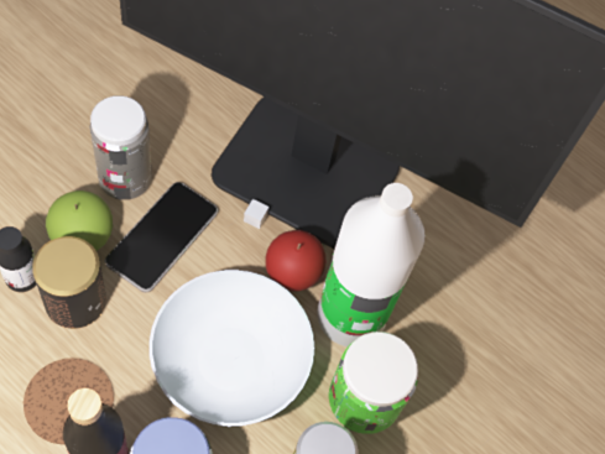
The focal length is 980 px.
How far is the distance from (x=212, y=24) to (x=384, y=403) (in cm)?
48.1

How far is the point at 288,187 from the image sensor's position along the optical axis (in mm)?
1300

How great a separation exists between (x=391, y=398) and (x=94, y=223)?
1.359 feet

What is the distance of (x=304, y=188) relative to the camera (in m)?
1.301

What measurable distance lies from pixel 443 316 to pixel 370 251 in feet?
0.934

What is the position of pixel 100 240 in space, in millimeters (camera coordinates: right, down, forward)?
(-246, 17, 1199)

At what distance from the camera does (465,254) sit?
4.240 feet

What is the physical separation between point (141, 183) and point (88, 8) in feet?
1.062

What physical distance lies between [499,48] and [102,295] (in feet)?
1.792

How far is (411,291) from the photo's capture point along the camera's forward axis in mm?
1260

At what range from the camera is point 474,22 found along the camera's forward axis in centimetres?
93.4

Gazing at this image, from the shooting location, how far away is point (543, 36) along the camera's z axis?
903 mm

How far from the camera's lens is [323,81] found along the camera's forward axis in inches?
44.52

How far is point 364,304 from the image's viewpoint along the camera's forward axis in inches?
43.14

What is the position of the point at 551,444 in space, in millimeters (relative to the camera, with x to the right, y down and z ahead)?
(301, 264, 1186)

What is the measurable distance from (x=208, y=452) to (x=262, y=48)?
0.460 metres

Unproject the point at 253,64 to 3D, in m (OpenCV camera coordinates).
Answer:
(-0.060, -0.195, 1.176)

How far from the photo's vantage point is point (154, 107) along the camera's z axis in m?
1.347
